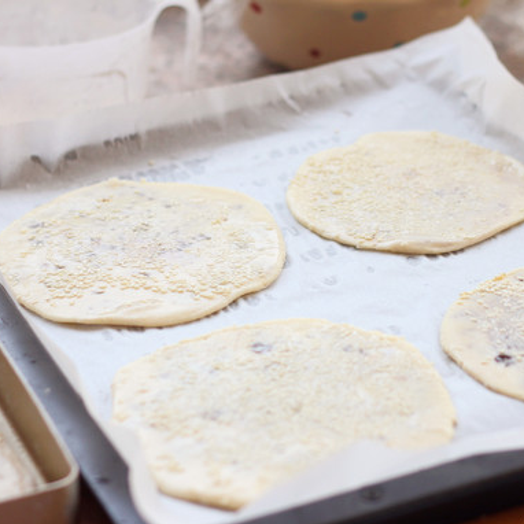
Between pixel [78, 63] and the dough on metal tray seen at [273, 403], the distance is 10.5 in.
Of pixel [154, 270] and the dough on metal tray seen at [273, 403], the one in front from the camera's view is the dough on metal tray seen at [273, 403].
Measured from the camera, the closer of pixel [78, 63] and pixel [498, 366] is pixel [498, 366].
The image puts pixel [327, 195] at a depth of 28.3 in.
